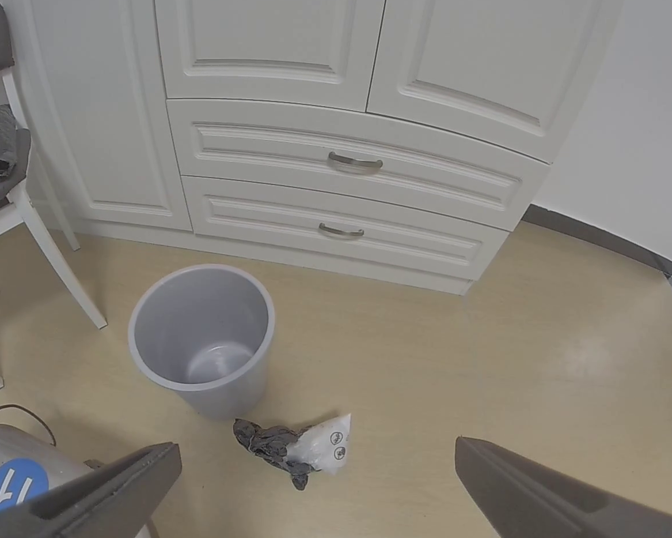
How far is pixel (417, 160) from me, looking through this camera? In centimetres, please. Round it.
Approx. 58 cm

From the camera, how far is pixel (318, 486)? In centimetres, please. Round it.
Approx. 47 cm

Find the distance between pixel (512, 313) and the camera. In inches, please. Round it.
Approx. 34 in

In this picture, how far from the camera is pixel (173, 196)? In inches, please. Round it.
Approx. 27 in

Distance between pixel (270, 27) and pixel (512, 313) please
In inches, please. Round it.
Approx. 37 in

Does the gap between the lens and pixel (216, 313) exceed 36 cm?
Yes

